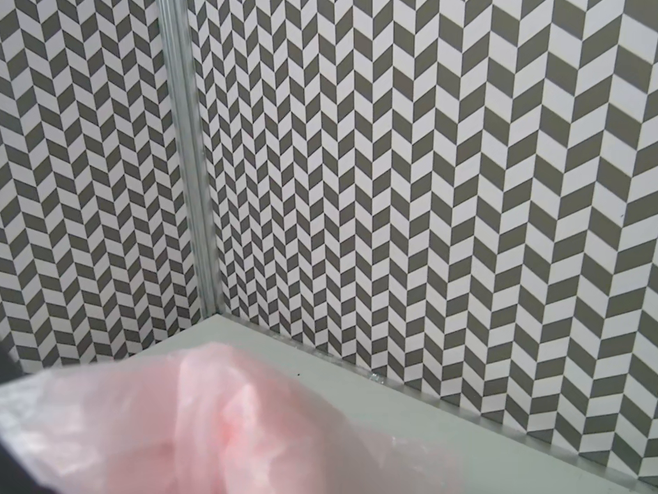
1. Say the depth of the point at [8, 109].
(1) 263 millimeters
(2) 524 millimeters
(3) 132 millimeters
(2)
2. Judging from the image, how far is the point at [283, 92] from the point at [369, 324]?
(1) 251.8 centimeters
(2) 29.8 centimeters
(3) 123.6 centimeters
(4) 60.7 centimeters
(2)
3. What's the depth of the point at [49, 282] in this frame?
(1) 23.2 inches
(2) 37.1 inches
(1)
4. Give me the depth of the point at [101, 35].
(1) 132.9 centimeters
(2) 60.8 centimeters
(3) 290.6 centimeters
(2)
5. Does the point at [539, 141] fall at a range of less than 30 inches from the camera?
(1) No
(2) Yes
(2)
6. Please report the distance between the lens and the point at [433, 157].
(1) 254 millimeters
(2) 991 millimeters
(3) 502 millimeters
(3)
